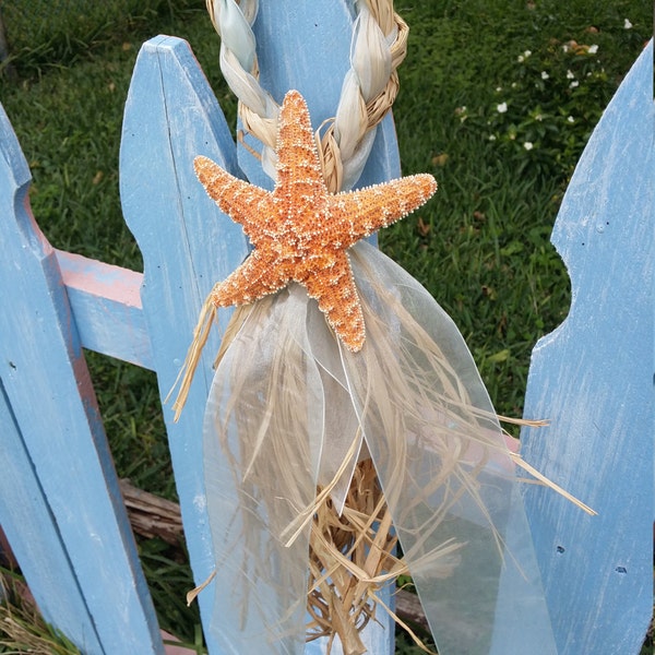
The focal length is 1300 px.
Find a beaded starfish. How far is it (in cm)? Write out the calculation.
Location: (306, 224)
Edge pixels: (284, 99), (360, 348)
Apparent size = √((360 − 284)² + (348 − 99)²) = 260 px
Real size ≈ 12.8 cm
Distance = focal length × real size / apparent size = 1300 × 12.8 / 260 = 64.0 cm
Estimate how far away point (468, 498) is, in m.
0.72
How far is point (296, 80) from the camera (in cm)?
66.7
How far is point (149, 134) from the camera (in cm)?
73.1
